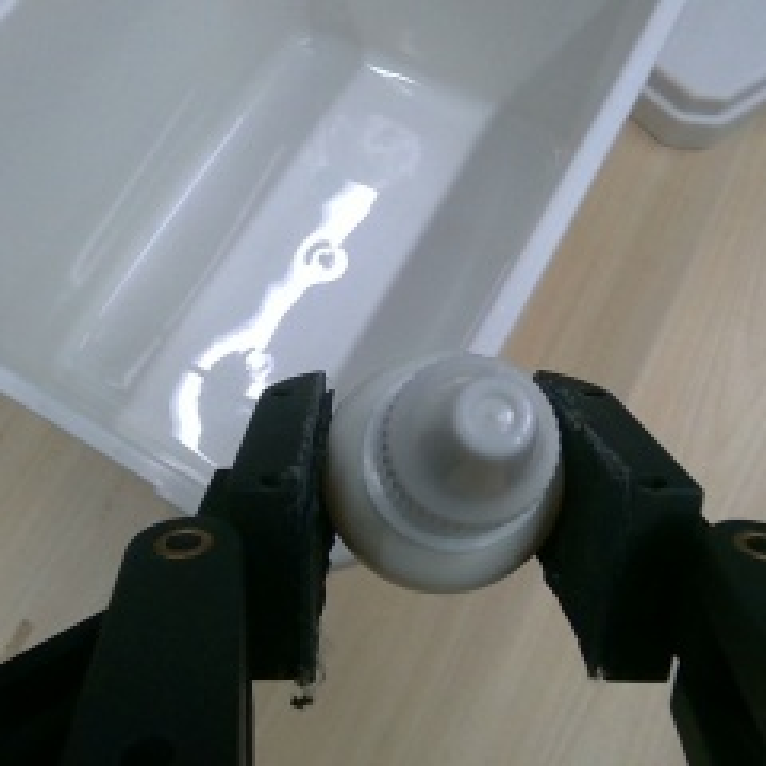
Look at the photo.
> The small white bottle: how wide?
1.1 inches
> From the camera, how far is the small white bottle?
3.1 inches
